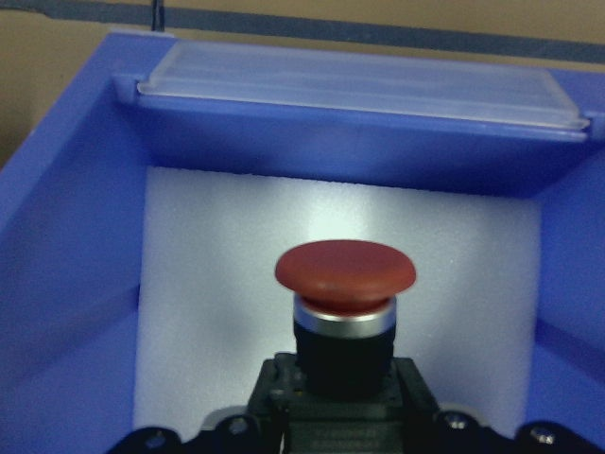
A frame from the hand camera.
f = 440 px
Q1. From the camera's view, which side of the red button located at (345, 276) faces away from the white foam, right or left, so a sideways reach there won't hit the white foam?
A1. right

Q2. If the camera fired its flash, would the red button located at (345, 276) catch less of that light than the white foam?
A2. no

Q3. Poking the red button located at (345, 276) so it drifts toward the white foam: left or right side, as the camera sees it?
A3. right

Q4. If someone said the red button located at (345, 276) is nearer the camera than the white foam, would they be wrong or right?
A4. right

